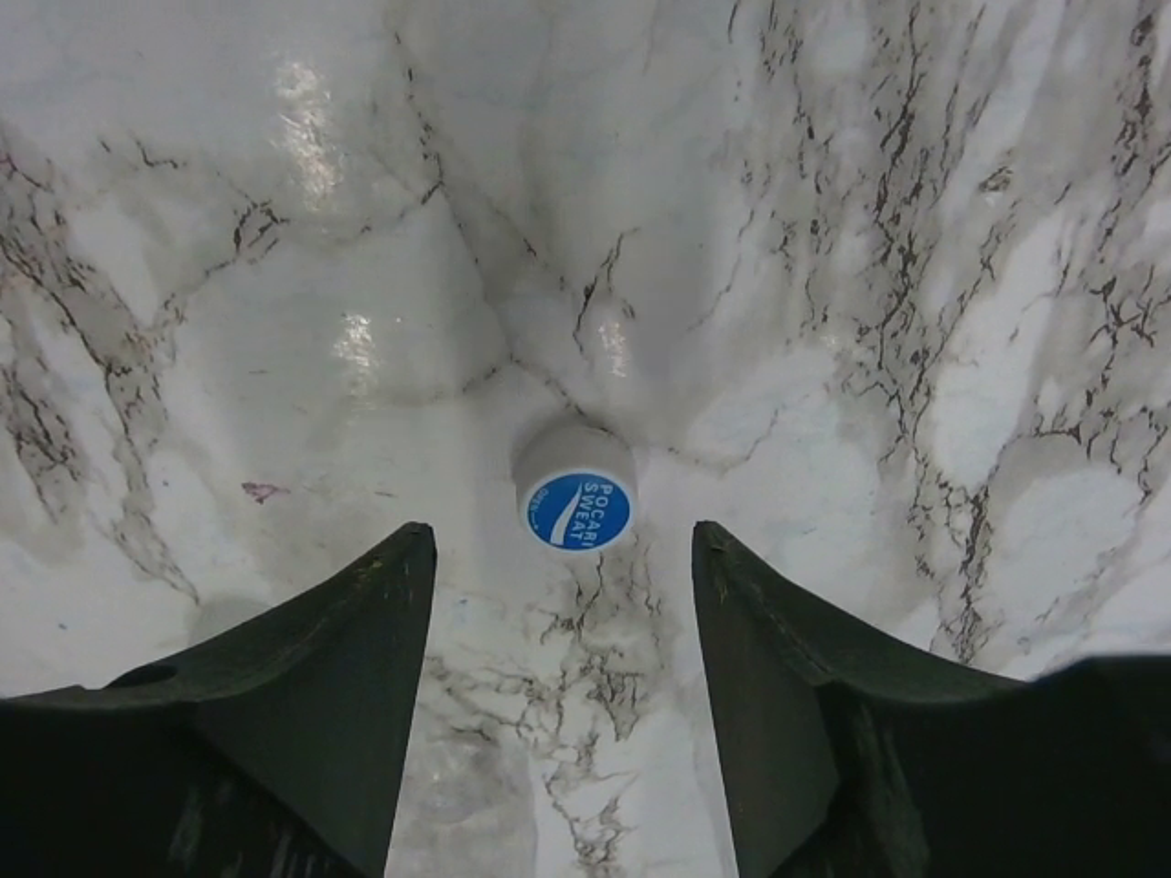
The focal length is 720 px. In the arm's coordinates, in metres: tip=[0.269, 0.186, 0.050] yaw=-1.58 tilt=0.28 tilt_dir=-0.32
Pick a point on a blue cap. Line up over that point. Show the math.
Blue cap: pixel (575, 509)
Spot straight below the gripper: (555, 474)
Gap right in the image ≈ 0.004 m
Gap up in the image ≈ -0.010 m
Image right, in the arm's axes = (cos(yaw), sin(yaw)) = (cos(-1.58), sin(-1.58)) = (-0.009, -1.000)
Image up, in the arm's axes = (-sin(yaw), cos(yaw)) = (1.000, -0.009)
Move = gap right × image right + gap up × image up = 0.004 × (-0.009, -1.000) + (-0.010) × (1.000, -0.009) = (-0.010, -0.004) m
Goal = tip + move = (0.269, 0.186) + (-0.010, -0.004) = (0.259, 0.182) m
Length of the move = √((-0.010)² + (-0.004)²) = 0.011 m
Lined up before the move (within 0.02 m)? 0.011 < 0.02, so yes
